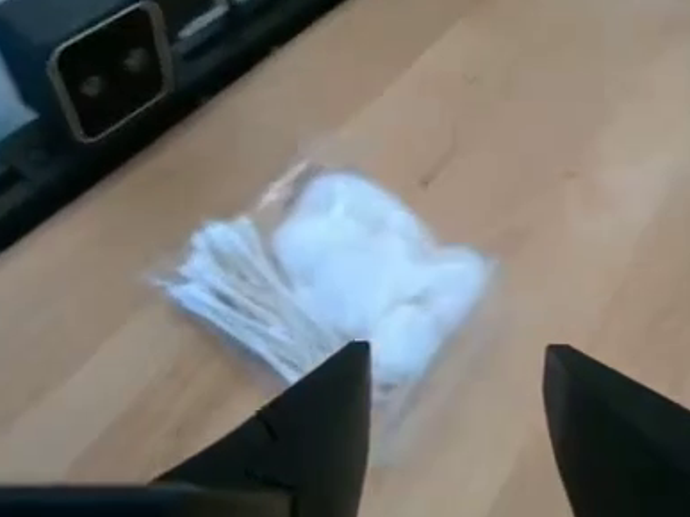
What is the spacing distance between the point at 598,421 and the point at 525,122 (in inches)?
9.03

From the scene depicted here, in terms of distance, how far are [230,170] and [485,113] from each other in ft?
0.413

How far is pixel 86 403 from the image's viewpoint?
19.4 centimetres

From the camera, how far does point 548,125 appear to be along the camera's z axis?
11.17 inches

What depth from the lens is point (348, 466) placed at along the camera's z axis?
8.4cm

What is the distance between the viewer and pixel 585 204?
0.265 metres

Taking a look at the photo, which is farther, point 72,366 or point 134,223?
point 134,223

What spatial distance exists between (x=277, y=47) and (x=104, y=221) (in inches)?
4.68

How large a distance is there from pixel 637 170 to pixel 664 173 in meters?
0.016

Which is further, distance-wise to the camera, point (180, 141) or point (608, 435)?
point (180, 141)

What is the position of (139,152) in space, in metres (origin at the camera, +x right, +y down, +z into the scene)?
(-0.080, -0.042, 0.240)

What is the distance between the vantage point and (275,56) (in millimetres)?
276

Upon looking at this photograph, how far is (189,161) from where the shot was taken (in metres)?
0.241

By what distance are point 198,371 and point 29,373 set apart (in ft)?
0.168

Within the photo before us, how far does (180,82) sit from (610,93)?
0.219 metres

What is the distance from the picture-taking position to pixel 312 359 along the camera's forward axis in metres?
0.197

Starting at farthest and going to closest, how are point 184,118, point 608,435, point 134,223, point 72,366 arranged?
point 184,118
point 134,223
point 72,366
point 608,435

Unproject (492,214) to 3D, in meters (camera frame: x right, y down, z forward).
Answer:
(0.066, -0.019, 0.253)

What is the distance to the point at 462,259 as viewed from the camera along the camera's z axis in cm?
22.0

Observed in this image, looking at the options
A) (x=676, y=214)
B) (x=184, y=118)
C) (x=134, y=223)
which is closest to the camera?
(x=134, y=223)

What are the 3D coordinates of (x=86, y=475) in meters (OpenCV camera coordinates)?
(-0.078, 0.066, 0.184)

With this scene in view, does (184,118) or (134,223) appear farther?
(184,118)

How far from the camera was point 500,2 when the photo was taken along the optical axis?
0.319 meters
